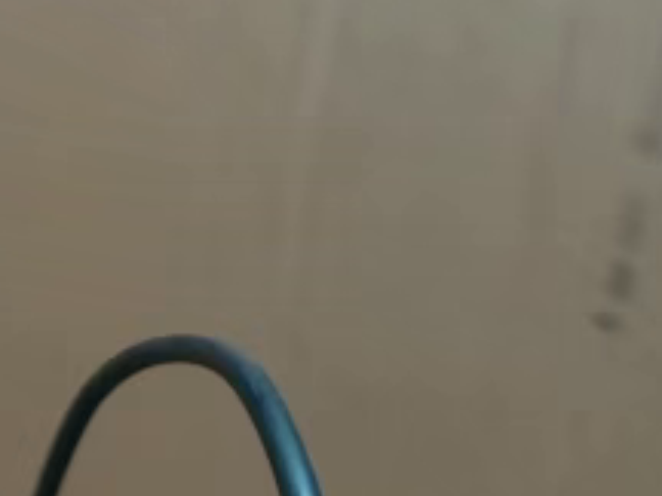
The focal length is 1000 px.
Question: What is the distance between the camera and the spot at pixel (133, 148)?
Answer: 610mm or so.

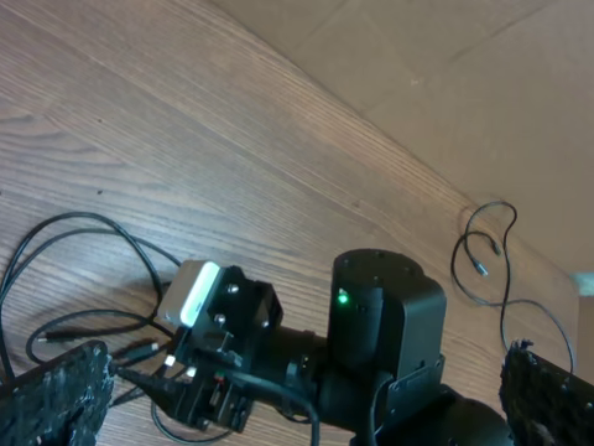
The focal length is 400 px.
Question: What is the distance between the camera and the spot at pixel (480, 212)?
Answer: 766mm or so.

